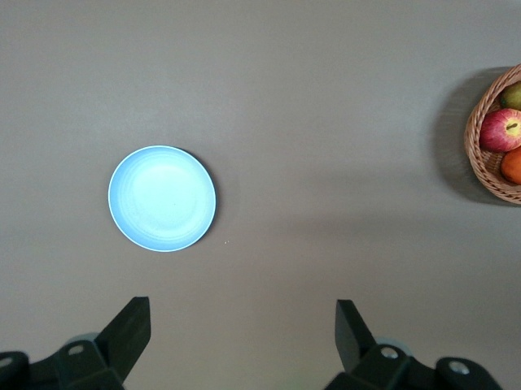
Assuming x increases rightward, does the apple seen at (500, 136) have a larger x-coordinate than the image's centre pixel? yes
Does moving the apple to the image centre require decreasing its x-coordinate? yes
